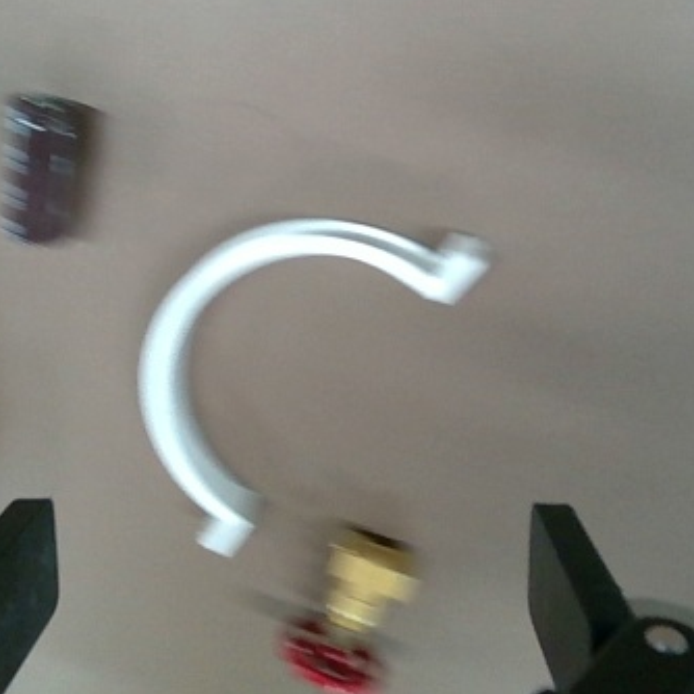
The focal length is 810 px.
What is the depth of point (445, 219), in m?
0.358
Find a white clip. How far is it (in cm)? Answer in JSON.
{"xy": [169, 360], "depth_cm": 37.4}
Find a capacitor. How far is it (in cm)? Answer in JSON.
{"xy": [46, 169], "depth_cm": 34.7}
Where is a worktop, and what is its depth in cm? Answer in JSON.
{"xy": [605, 3], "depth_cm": 32.4}
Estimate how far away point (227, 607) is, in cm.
43.5
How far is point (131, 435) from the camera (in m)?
0.408
